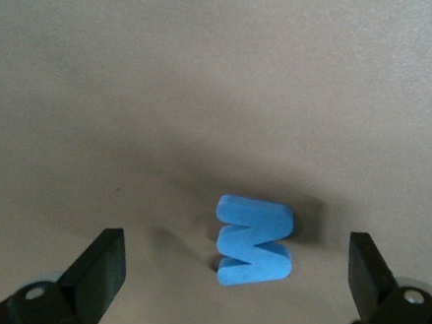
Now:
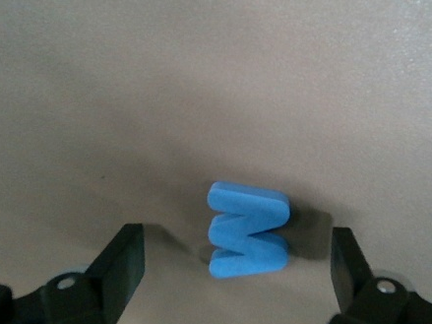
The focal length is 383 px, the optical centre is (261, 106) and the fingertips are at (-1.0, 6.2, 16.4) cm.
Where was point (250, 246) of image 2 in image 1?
[256, 255]
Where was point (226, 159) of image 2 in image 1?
[230, 158]
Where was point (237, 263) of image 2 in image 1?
[244, 271]
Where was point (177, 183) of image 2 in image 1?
[180, 184]
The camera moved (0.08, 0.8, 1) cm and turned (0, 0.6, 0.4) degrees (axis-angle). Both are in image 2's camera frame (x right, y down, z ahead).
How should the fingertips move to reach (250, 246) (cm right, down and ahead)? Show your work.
Same point in image 1: (256, 255)
Lens distortion: small
Without the rotation = (256, 255) rotated by (0, -0.6, -0.4) degrees = (253, 255)
Shift in y = 255 - 246 = 9 px, too small to triangulate
Depth ~ 14.3 cm
Right of the camera = (x - centre x) * depth / focal length = (250 - 261) * 14.3 / 383 = -0.4 cm
Down from the camera = (y - centre y) * depth / focal length = (246 - 106) * 14.3 / 383 = 5.2 cm
Offset = (right, down, depth) - fingertips = (-0.4, 5.2, 14.3) - (-1.0, 6.2, 16.4) = (0.6, -1.0, -2.1) cm
Is that point where the fingertips would close? maybe
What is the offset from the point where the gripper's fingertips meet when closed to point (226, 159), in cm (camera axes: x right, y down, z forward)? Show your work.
Same point in image 1: (230, 158)
Lens distortion: small
Without the rotation = (230, 158) rotated by (0, -0.6, -0.4) degrees = (226, 158)
Shift in y = 158 - 159 = -1 px, too small to triangulate
Depth ~ 14.7 cm
Right of the camera = (x - centre x) * depth / focal length = (226 - 261) * 14.7 / 383 = -1.3 cm
Down from the camera = (y - centre y) * depth / focal length = (159 - 106) * 14.7 / 383 = 2.0 cm
Offset = (right, down, depth) - fingertips = (-1.3, 2.0, 14.7) - (-1.0, 6.2, 16.4) = (-0.3, -4.2, -1.7) cm
Is that point where the fingertips would close? no
